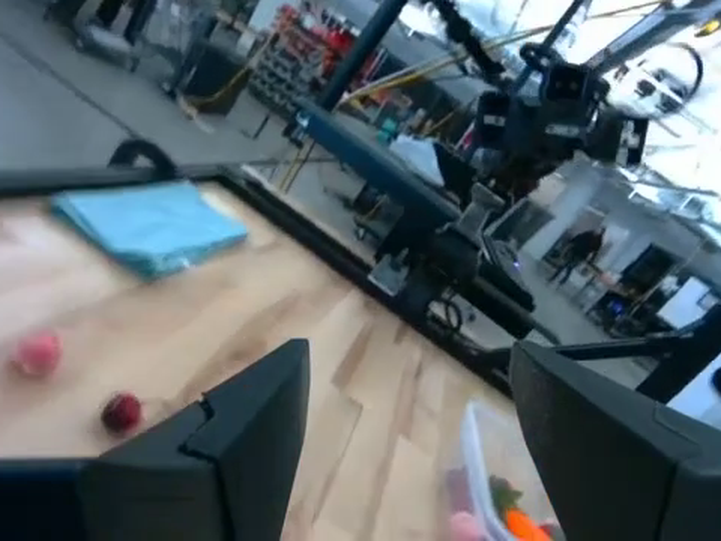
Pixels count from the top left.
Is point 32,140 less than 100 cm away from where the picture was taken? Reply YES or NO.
NO
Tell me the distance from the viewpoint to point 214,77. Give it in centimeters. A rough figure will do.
431 cm
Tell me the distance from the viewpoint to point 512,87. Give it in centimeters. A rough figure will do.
55 cm
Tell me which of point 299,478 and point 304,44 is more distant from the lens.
Point 304,44
